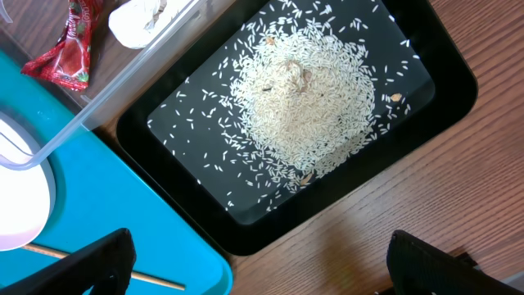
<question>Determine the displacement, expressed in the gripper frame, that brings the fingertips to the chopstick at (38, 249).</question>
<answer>left by 11.2 in, down by 7.4 in, forward by 7.0 in</answer>
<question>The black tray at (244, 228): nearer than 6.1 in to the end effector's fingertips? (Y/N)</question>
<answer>N</answer>
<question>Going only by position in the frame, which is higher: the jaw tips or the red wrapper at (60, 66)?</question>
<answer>the red wrapper at (60, 66)</answer>
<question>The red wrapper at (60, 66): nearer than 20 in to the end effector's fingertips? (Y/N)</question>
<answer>Y</answer>
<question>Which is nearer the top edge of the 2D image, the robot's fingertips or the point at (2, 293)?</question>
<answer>the robot's fingertips</answer>
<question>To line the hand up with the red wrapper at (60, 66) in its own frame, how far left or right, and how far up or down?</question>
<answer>left by 7.6 in, up by 1.4 in</answer>
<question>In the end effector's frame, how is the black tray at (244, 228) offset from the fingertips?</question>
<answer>left by 0.7 in, down by 5.6 in, forward by 6.7 in</answer>
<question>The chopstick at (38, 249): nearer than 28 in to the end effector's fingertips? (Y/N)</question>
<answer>Y</answer>
